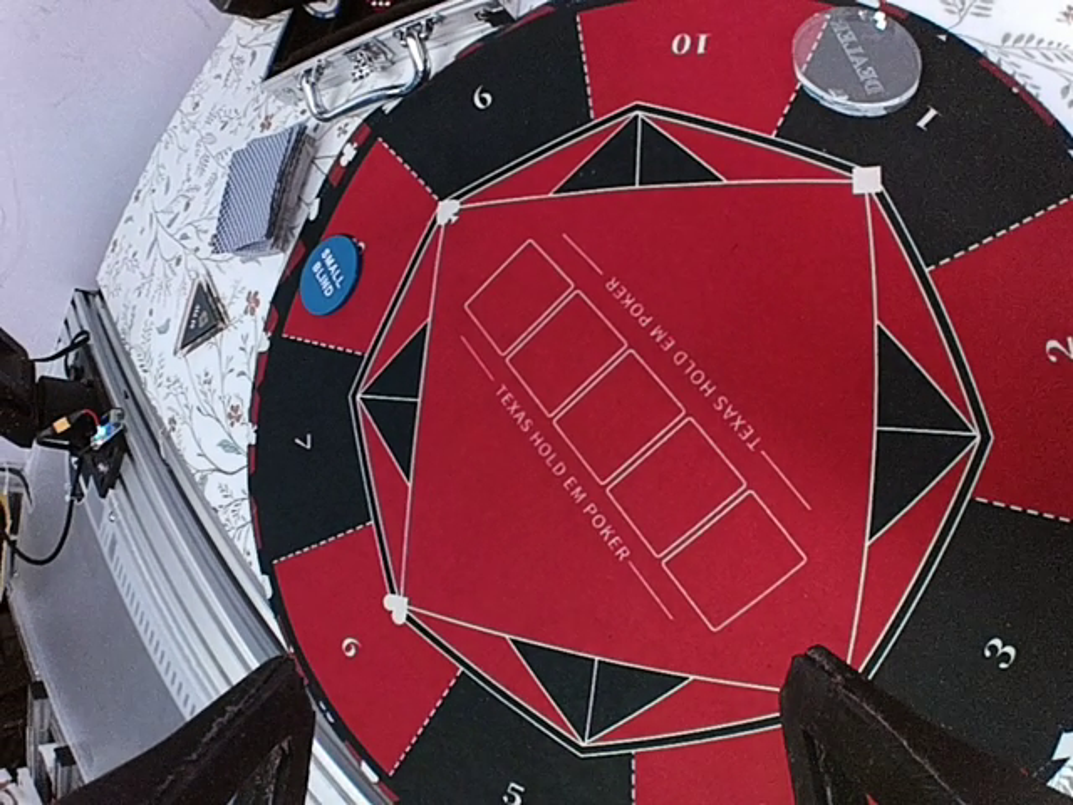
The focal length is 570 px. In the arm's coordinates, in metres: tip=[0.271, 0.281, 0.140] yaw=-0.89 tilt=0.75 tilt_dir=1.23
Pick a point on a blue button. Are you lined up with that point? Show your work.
Blue button: at (332, 267)
Spot straight below the gripper: (690, 585)
Offset right in the picture ~ -0.191 m
Offset up in the picture ~ 0.168 m
Picture right, in the arm's axes = (cos(yaw), sin(yaw)) = (cos(-0.89), sin(-0.89)) = (0.629, -0.777)
Picture up, in the arm's axes = (-sin(yaw), cos(yaw)) = (0.777, 0.629)
Move = offset right * picture right + offset up * picture up = -0.191 * (0.629, -0.777) + 0.168 * (0.777, 0.629) = (0.010, 0.254) m
Goal = tip + move = (0.271, 0.281) + (0.010, 0.254) = (0.281, 0.535) m
Distance to move = sqrt(0.010**2 + 0.254**2) = 0.254 m
Lined up (within 0.02 m)? 0.254 >= 0.02, so no
